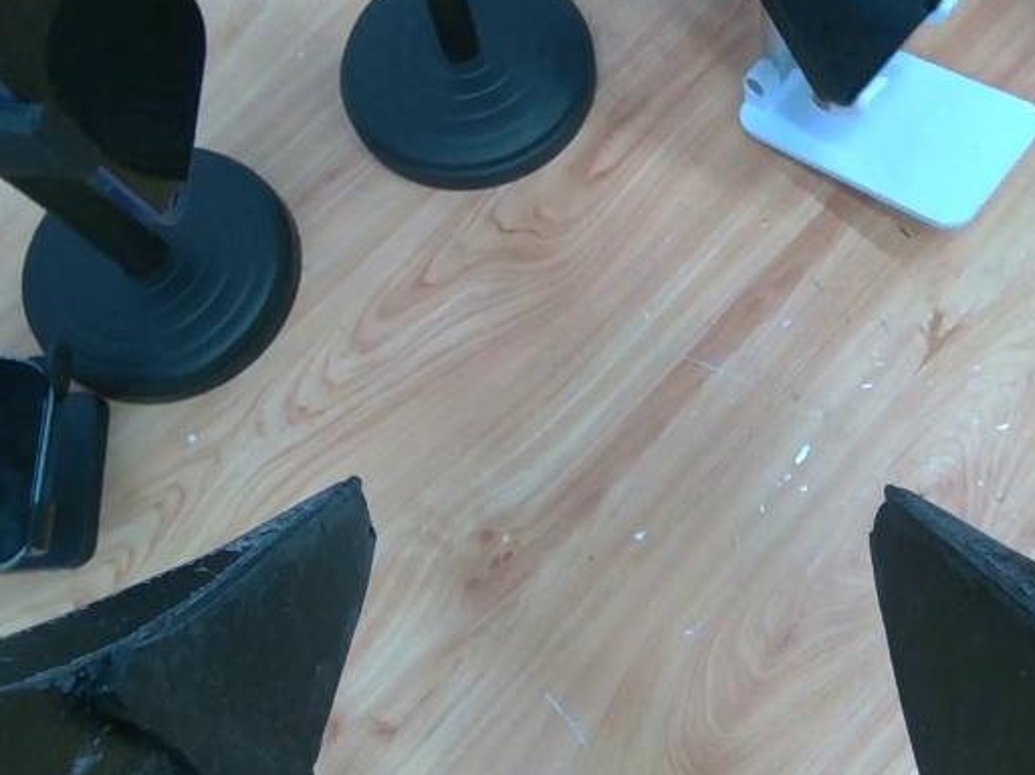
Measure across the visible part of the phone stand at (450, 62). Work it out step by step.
Actual size ≈ 10.9 cm
Opposite edges: (366, 9), (571, 138)
Apparent size = sqrt((571 - 366)^2 + (138 - 9)^2) = 242 px
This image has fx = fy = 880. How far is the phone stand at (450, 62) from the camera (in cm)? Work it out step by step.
Depth = focal length * actual size / apparent size = 880 * 10.9 / 242 = 39.6 cm
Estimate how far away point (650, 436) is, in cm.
34.3
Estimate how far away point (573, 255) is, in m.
0.37
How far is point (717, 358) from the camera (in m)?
0.35
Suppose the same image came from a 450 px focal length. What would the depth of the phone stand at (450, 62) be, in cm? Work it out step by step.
Depth = focal length * actual size / apparent size = 450 * 10.9 / 242 = 20.3 cm
